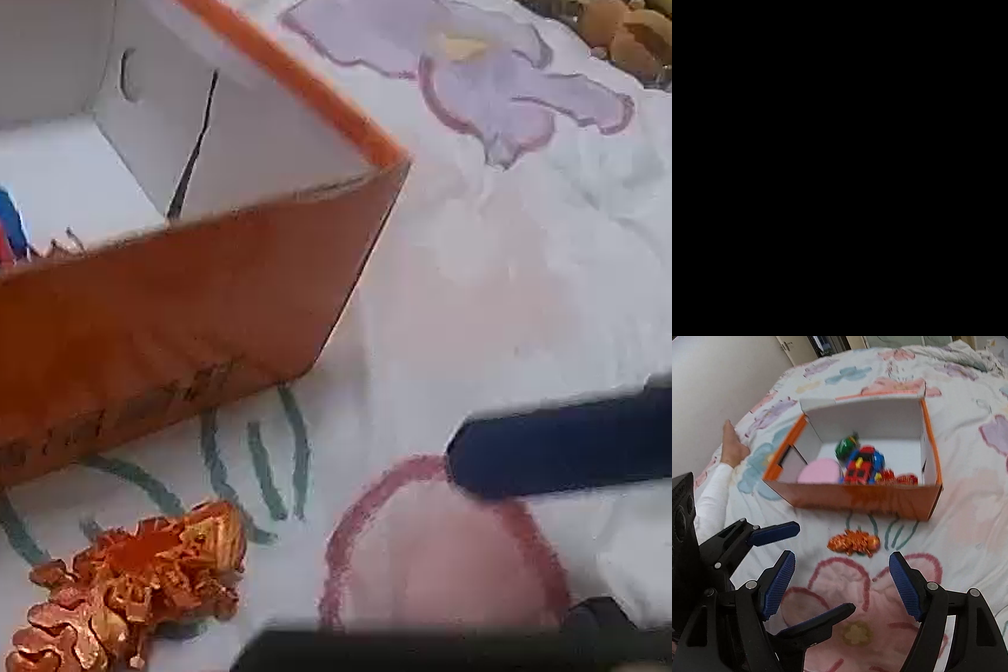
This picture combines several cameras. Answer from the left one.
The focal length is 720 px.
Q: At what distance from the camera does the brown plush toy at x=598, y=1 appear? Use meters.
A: 0.539 m
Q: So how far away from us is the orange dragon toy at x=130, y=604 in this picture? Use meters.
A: 0.164 m
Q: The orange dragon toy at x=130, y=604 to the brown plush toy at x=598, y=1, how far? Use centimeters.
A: 65.2 cm
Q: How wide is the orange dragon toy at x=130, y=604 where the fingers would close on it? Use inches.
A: 1.3 in
